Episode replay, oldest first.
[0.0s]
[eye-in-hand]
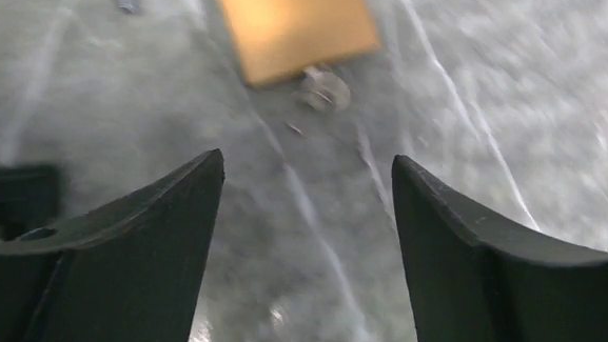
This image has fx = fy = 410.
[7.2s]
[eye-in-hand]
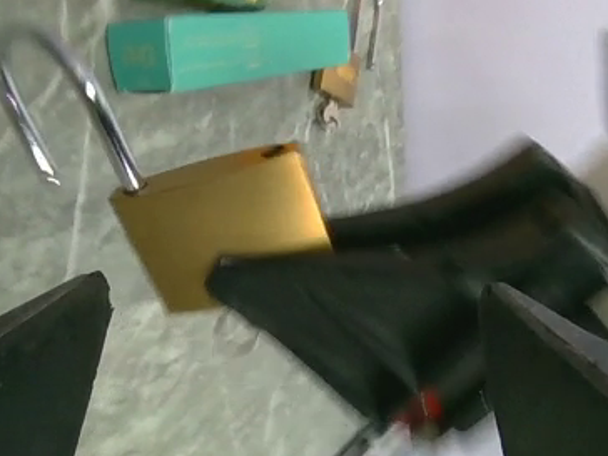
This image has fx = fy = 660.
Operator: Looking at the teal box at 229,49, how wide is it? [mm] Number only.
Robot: 40
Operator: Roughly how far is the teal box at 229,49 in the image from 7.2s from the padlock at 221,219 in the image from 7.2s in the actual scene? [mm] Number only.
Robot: 198
